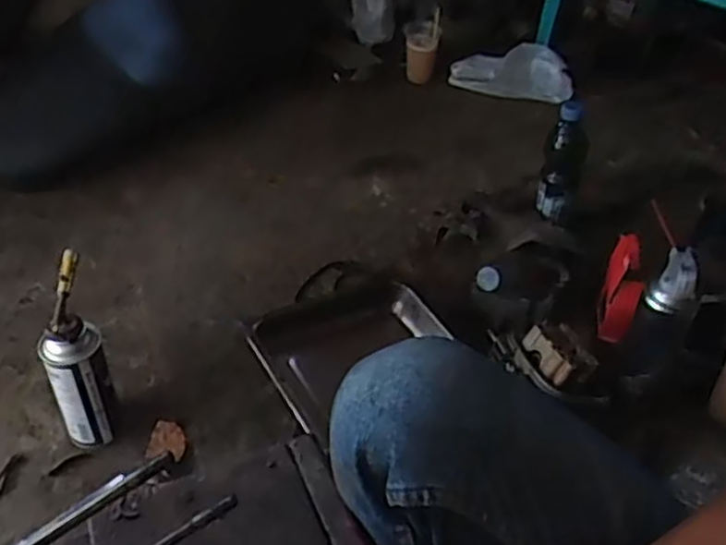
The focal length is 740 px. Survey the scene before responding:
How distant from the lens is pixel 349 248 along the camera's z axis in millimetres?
1157

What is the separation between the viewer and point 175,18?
4.653 ft

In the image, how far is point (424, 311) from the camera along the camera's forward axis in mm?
1033

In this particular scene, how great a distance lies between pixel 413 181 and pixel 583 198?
31.3 cm

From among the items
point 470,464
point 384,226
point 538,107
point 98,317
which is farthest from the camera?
point 538,107

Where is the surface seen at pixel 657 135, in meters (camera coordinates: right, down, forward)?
(0.566, -0.264, 1.415)

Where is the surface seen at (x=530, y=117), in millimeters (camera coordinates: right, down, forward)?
(352, -324, 1541)

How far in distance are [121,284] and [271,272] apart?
0.766 feet

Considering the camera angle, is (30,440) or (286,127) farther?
(286,127)

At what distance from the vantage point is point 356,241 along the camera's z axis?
1177 millimetres

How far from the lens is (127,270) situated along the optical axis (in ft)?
3.819

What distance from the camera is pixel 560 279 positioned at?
1040 millimetres

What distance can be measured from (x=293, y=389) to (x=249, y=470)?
344mm

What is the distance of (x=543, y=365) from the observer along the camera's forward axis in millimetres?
880

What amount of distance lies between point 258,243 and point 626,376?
22.46 inches

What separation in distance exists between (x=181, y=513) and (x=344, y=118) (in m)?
1.142

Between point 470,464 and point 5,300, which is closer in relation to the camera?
point 470,464

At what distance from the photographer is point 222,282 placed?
3.676 feet

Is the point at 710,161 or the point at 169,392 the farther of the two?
the point at 710,161

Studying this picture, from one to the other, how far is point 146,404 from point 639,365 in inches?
24.89

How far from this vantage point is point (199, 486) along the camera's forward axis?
0.553m

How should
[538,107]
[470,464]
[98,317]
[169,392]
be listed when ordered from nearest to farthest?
[470,464]
[169,392]
[98,317]
[538,107]

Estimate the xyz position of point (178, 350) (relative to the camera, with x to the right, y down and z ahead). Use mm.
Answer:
(-261, 111, 1041)
